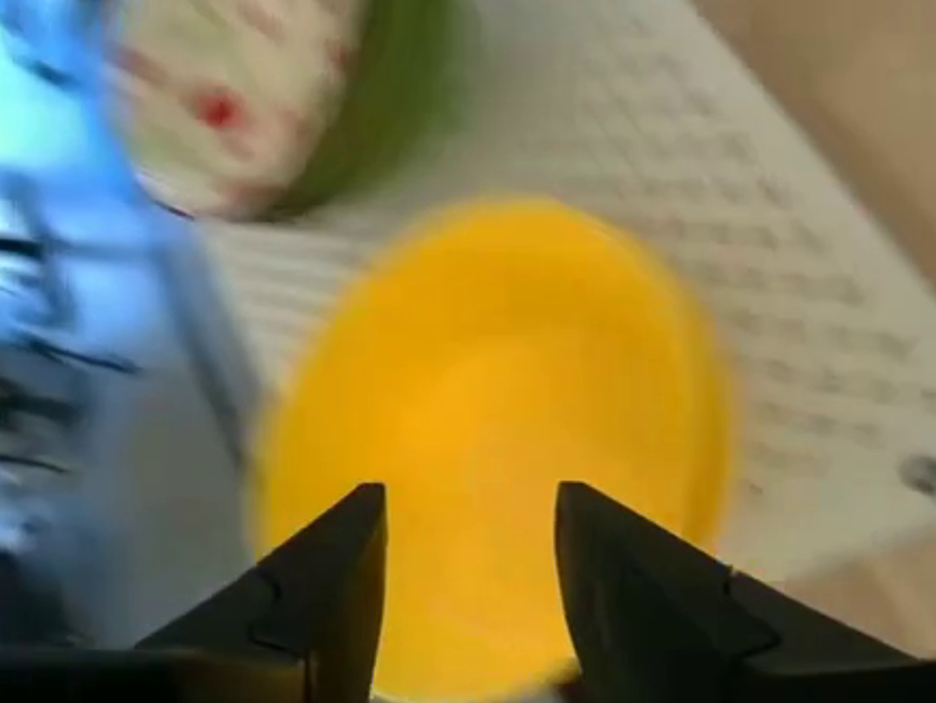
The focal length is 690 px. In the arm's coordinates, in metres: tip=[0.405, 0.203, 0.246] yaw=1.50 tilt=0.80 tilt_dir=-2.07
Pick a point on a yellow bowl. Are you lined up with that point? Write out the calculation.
Yellow bowl: pixel (516, 372)
Where the gripper would land if lowered vertically: (728, 446)
Error right in the picture ≈ -0.052 m
Error up in the picture ≈ 0.019 m
Picture right, in the arm's axes = (cos(yaw), sin(yaw)) = (cos(1.50), sin(1.50)) = (0.071, 0.997)
Picture up, in the arm's axes = (-sin(yaw), cos(yaw)) = (-0.997, 0.071)
Move = error right × picture right + error up × picture up = -0.052 × (0.071, 0.997) + 0.019 × (-0.997, 0.071) = (-0.023, -0.050) m
Goal = tip + move = (0.405, 0.203) + (-0.023, -0.050) = (0.382, 0.153) m
Distance to move = √((-0.023)² + (-0.050)²) = 0.055 m
Lined up (within 0.02 m)? 0.055 ≥ 0.02, so no
